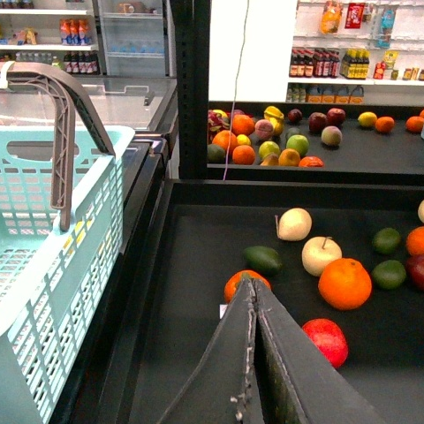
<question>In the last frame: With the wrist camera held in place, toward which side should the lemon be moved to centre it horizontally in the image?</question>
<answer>Left.</answer>
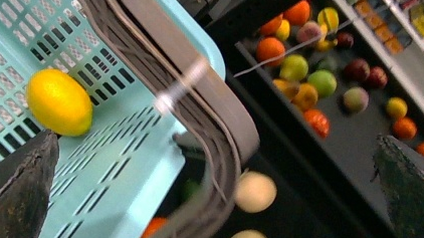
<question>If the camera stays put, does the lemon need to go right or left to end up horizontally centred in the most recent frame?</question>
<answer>Right.</answer>
